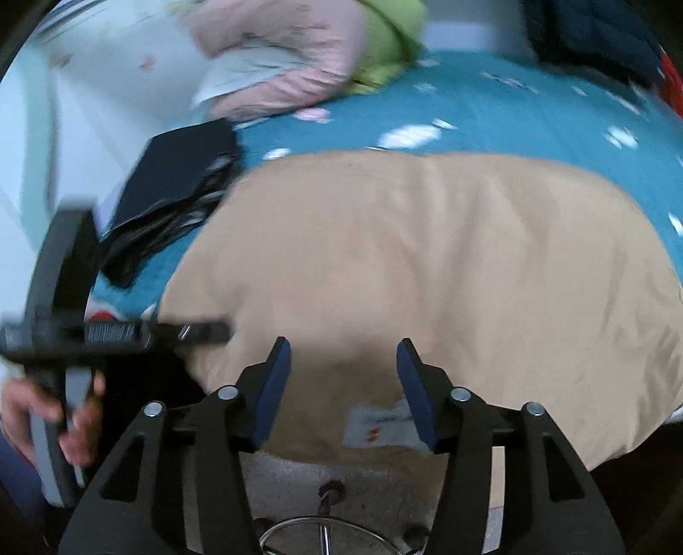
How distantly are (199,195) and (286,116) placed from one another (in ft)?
1.209

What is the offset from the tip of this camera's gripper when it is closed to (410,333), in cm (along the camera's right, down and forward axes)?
(4.5, 0.0, 3.7)

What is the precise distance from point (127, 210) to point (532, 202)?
54.9 cm

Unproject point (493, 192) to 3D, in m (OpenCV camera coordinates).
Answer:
(0.138, -0.078, 0.200)

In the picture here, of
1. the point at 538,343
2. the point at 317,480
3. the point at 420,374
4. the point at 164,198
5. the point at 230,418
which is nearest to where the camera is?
the point at 230,418

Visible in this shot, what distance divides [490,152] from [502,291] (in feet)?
0.815

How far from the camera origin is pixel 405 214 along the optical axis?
21.5 cm

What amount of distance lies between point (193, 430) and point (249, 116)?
750 mm

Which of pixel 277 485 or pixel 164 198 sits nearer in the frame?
pixel 164 198

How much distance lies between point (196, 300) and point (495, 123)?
1.643 feet

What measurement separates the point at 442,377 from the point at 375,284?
110mm

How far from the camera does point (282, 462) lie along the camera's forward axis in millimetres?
549

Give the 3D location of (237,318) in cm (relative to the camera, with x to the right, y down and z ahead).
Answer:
(-8.1, 3.2, 19.5)

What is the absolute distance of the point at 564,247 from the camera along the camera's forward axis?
16.7 cm

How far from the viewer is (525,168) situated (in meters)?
0.214

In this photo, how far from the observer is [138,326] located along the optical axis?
0.116m

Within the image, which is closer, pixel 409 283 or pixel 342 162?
pixel 409 283

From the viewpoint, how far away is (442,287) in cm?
18.3

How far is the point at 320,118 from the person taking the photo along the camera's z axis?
1.621 ft

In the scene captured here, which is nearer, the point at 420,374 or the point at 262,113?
the point at 420,374

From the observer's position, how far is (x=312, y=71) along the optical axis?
460 millimetres

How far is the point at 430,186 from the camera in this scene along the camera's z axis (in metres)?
0.220

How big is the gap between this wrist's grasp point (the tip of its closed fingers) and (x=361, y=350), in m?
0.039

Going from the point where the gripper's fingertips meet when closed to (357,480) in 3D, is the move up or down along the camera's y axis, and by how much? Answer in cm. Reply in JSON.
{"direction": "down", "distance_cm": 43.8}

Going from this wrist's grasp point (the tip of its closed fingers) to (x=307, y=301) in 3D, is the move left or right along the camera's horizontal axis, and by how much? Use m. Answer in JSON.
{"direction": "left", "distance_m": 0.026}

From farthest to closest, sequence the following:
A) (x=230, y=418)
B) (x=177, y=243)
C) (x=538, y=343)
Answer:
(x=177, y=243) → (x=538, y=343) → (x=230, y=418)

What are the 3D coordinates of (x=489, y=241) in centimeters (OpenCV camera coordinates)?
(12.0, -3.0, 18.7)
